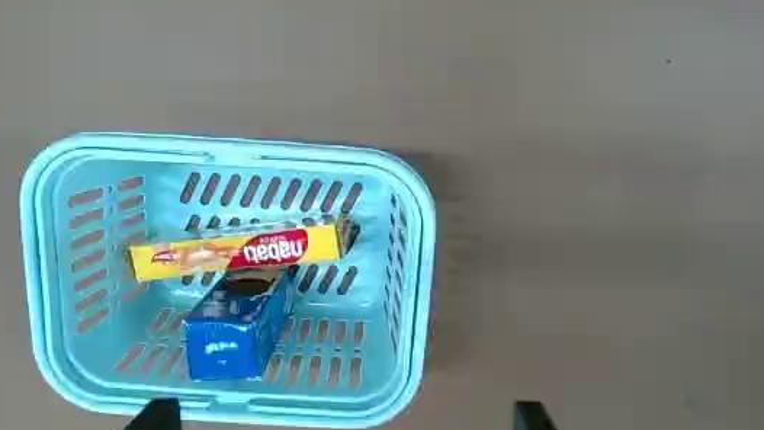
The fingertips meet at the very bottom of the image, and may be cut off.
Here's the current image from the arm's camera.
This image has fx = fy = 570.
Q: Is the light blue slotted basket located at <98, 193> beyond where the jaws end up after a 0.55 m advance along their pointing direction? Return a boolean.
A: False
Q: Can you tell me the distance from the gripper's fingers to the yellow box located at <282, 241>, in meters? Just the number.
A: 0.377
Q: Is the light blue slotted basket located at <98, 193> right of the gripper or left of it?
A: left
